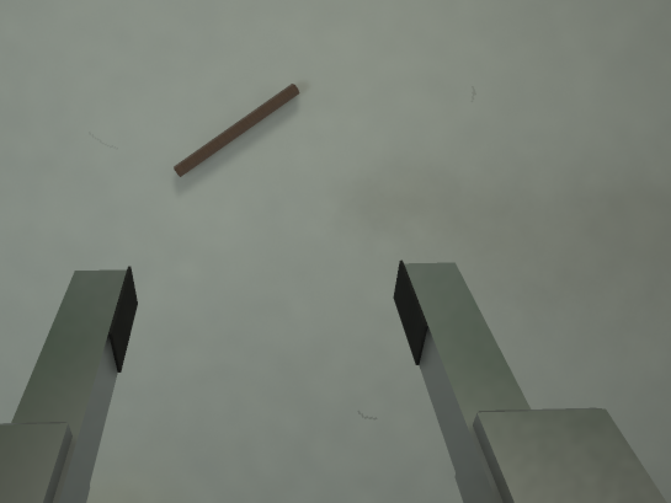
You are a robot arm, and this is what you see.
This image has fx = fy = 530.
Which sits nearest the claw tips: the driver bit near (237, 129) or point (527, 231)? driver bit near (237, 129)
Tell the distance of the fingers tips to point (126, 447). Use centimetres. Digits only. 10.4
